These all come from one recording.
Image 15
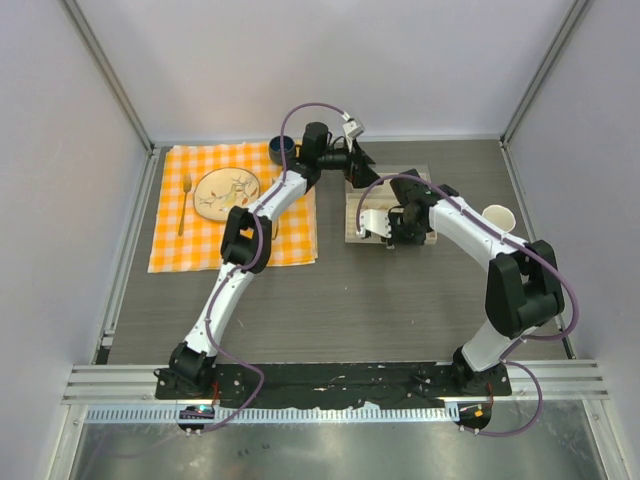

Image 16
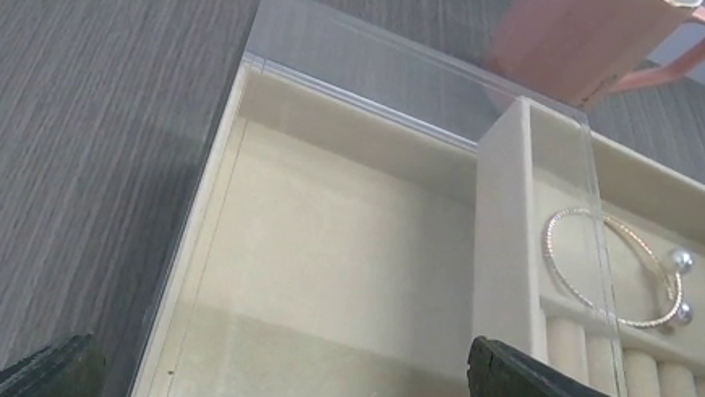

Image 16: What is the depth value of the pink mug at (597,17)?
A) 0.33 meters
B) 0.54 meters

A) 0.33 meters

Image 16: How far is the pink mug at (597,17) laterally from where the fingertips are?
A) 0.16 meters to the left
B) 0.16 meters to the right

B) 0.16 meters to the right

